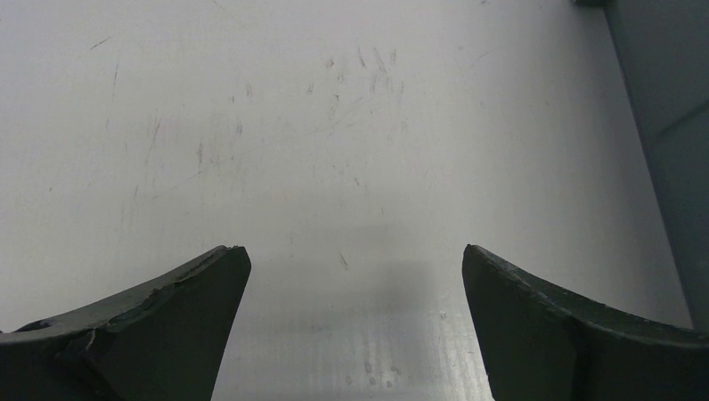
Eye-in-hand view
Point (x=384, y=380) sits 174 mm from the camera.
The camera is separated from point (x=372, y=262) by 191 mm.
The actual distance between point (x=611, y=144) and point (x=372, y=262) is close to 152 mm.
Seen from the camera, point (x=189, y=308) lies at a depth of 103 mm.
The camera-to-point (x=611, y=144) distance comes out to 218 mm.
